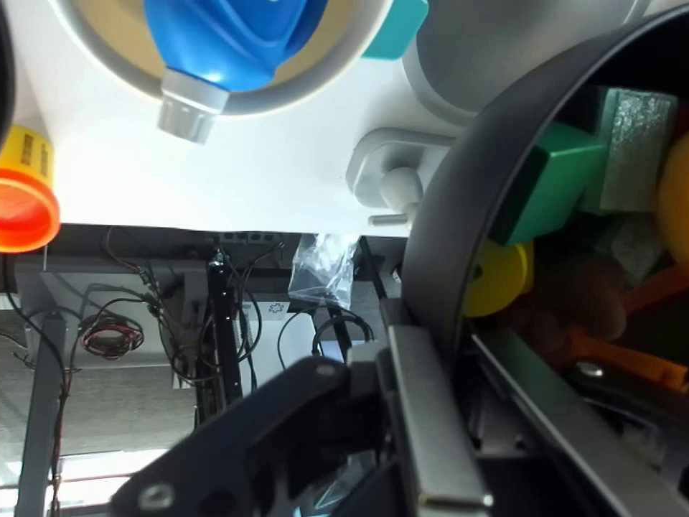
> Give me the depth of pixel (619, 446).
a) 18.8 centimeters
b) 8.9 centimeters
b
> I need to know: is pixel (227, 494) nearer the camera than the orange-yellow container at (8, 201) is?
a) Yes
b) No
a
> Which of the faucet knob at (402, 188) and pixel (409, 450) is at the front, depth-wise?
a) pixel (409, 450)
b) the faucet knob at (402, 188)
a
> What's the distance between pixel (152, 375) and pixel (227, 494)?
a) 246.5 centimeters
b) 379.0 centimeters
a
